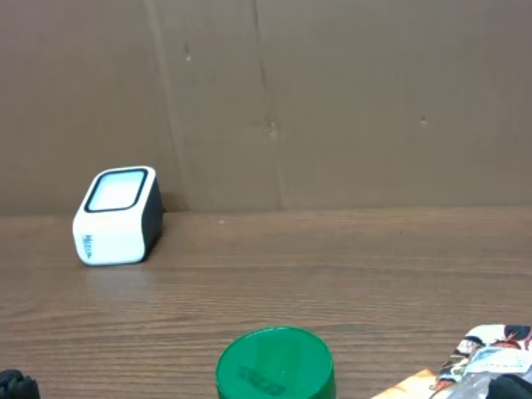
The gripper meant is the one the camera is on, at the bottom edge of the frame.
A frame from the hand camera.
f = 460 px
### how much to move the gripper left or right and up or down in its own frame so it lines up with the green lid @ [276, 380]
Shift 0.1 inches right and 4.0 inches down.

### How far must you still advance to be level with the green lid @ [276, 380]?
4.5 inches more.

